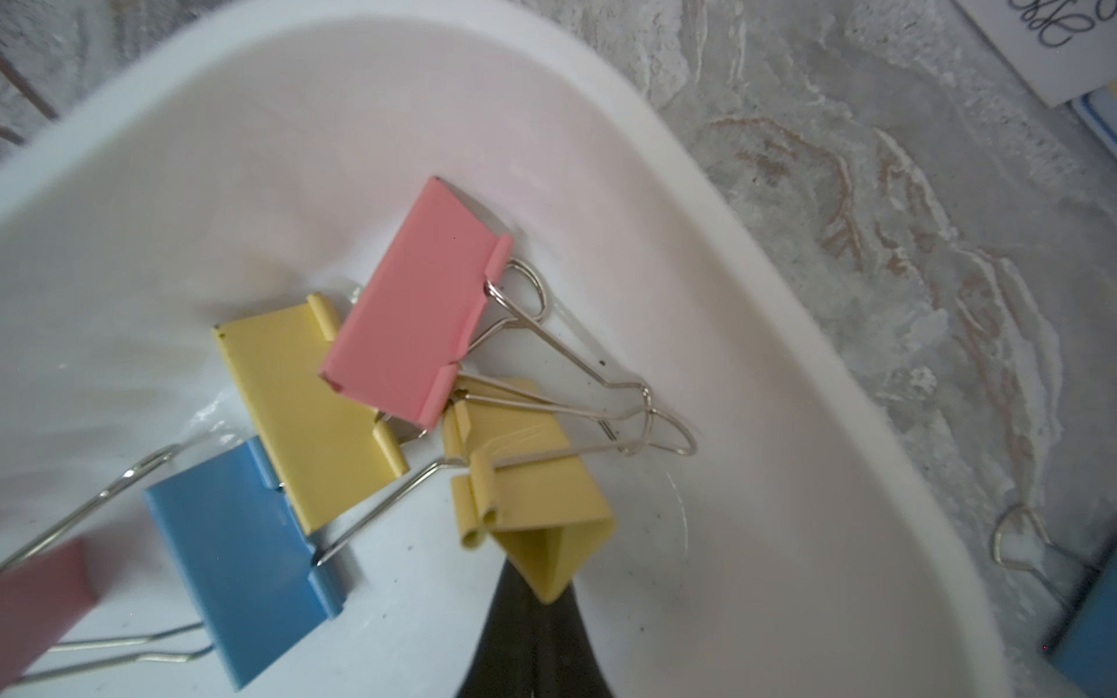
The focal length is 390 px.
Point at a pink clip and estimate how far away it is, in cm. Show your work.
Location: (401, 345)
Edges: (372, 406), (473, 216)
Size in pixels = sqrt((473 - 372)^2 + (406 - 216)^2) = 215 px
Real size: about 4.8 cm
Distance = focal length * real size / size in pixels = 390 * 4.8 / 215 = 8.7 cm
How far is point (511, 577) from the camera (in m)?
0.080
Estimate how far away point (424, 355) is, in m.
0.090
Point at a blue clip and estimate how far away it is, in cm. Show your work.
Location: (242, 551)
Edges: (202, 463), (292, 646)
Size in pixels = sqrt((292 - 202)^2 + (646 - 463)^2) = 204 px
Real size: about 4.9 cm
Distance = focal length * real size / size in pixels = 390 * 4.9 / 204 = 9.4 cm
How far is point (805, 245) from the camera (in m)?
0.123
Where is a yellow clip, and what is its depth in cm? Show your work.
Location: (335, 454)
Edges: (268, 313), (357, 503)
Size in pixels = sqrt((357 - 268)^2 + (503 - 313)^2) = 210 px
Real size: about 4.7 cm
Distance = focal length * real size / size in pixels = 390 * 4.7 / 210 = 8.7 cm
